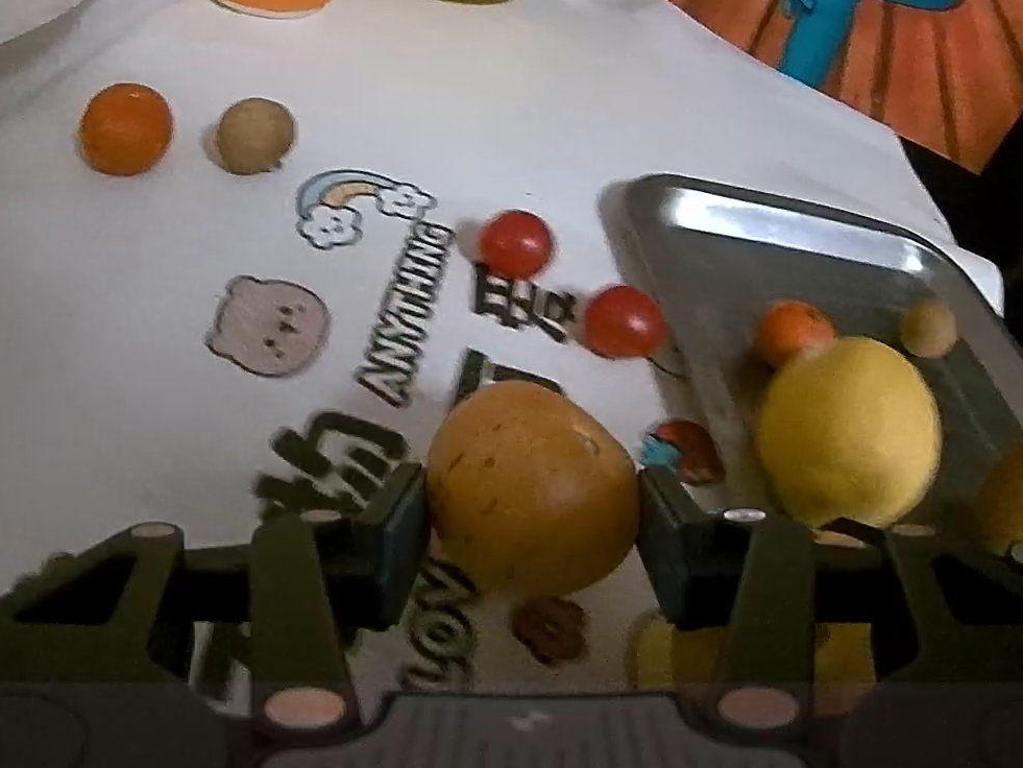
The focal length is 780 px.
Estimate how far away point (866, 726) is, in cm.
5.2
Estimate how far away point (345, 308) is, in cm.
22.4
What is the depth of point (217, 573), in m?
0.090
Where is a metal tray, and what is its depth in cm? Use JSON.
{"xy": [795, 225], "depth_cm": 35.1}
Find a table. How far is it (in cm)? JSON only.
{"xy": [3, 366], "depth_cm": 16.1}
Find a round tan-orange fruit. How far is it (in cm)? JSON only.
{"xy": [529, 492], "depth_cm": 13.1}
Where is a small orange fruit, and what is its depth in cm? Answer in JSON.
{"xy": [789, 330], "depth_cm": 26.4}
